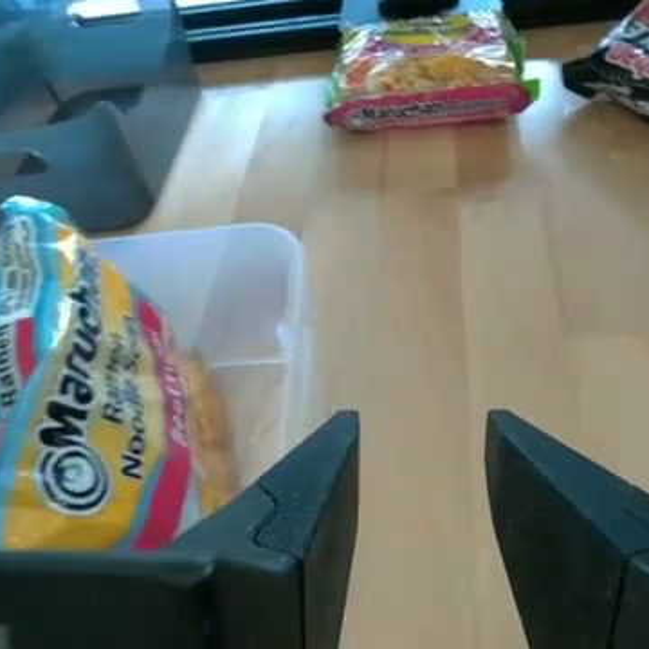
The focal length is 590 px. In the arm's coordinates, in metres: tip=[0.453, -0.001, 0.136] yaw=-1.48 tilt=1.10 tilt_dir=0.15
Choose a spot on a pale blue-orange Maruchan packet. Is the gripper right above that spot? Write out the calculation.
Pale blue-orange Maruchan packet: at (91, 478)
Spot straight below the gripper: (440, 637)
Offset right in the picture ≈ -0.097 m
Offset up in the picture ≈ 0.023 m
Picture right, in the arm's axes = (cos(yaw), sin(yaw)) = (cos(-1.48), sin(-1.48)) = (0.091, -0.996)
Picture up, in the arm's axes = (-sin(yaw), cos(yaw)) = (0.996, 0.091)
Move = offset right * picture right + offset up * picture up = -0.097 * (0.091, -0.996) + 0.023 * (0.996, 0.091) = (0.014, 0.099) m
Goal = tip + move = (0.453, -0.001) + (0.014, 0.099) = (0.467, 0.098) m
Distance to move = sqrt(0.014^2 + 0.099^2) = 0.100 m
Lined up (within 0.02 m)? 0.100 >= 0.02, so no
